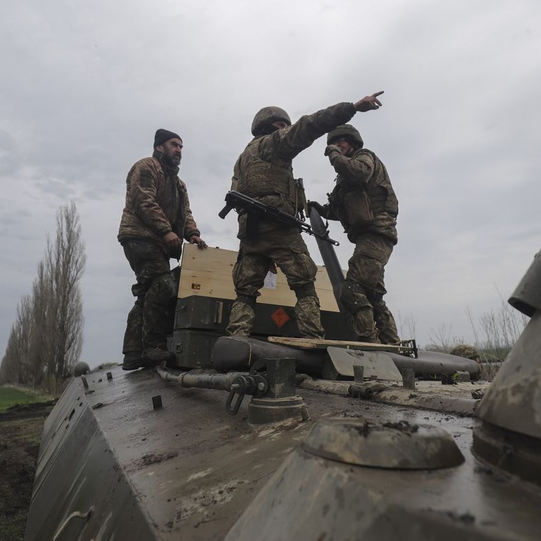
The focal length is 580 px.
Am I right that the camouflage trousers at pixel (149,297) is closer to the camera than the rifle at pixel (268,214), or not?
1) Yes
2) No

2) No

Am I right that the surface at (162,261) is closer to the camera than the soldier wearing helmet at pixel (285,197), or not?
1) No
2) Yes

1) No

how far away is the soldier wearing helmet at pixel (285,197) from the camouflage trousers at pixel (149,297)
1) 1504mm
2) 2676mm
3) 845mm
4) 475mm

1) 1504mm

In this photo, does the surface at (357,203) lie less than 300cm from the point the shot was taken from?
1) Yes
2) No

2) No

